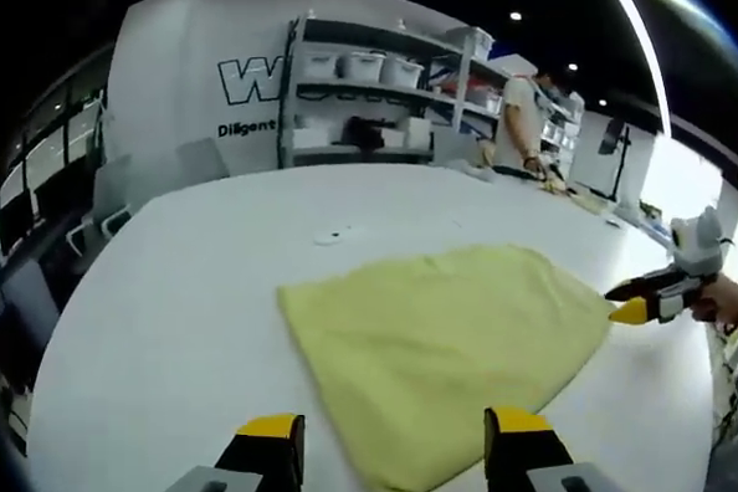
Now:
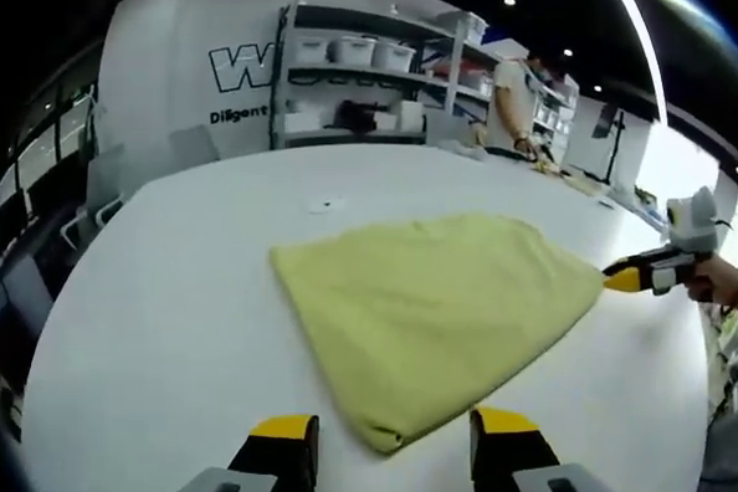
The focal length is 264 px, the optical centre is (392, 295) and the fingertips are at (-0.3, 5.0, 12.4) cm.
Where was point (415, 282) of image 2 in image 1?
[426, 326]
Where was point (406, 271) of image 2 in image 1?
[417, 313]
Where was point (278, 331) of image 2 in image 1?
[288, 379]
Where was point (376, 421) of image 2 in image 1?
[390, 481]
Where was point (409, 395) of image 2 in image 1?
[419, 449]
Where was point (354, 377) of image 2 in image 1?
[366, 432]
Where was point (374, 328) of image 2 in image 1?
[385, 378]
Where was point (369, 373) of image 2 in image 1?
[381, 427]
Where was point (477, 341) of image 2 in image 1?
[488, 388]
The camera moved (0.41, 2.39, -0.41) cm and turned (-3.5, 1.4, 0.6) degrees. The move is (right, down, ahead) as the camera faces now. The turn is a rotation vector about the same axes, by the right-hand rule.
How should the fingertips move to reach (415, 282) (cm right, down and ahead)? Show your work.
Same point in image 1: (426, 326)
Lens distortion: small
Without the rotation = (426, 326) rotated by (3.5, -1.4, -0.6) degrees = (420, 309)
Parallax in y = 309 - 282 = 27 px
Pixels from centre = 309 - 295 = 14 px
Depth = (focal length * move down - pixels from centre * move ahead) / parallax = (264 * 2.39 - 14 * (-0.41)) / 27 = (630.96 - (-5.74)) / 27 = 636.7 / 27 = 23.6 cm
Right of the camera = (x - centre x) * depth / focal length = (415 - 392) * 23.6 / 264 = 2.1 cm
Down from the camera = (y - centre y) * depth / focal length = (282 - 295) * 23.6 / 264 = -1.2 cm
From the fingertips = (right, down, depth) - fingertips = (2.1, -1.2, 23.6) - (-0.3, 5.0, 12.4) = (2.4, -6.2, 11.2) cm
Is that point where the fingertips would close? no
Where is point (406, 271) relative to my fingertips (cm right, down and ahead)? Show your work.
Same point in image 1: (417, 313)
Lens distortion: small
Without the rotation = (417, 313) rotated by (3.5, -1.4, -0.6) degrees = (411, 297)
Parallax in y = 297 - 271 = 26 px
Pixels from centre = 297 - 295 = 2 px
Depth = (focal length * move down - pixels from centre * move ahead) / parallax = (264 * 2.39 - 2 * (-0.41)) / 26 = (630.96 - (-0.82)) / 26 = 631.78 / 26 = 24.3 cm
Right of the camera = (x - centre x) * depth / focal length = (406 - 392) * 24.3 / 264 = 1.3 cm
Down from the camera = (y - centre y) * depth / focal length = (271 - 295) * 24.3 / 264 = -2.2 cm
From the fingertips = (right, down, depth) - fingertips = (1.3, -2.2, 24.3) - (-0.3, 5.0, 12.4) = (1.6, -7.2, 11.9) cm
Is that point where the fingertips would close? no
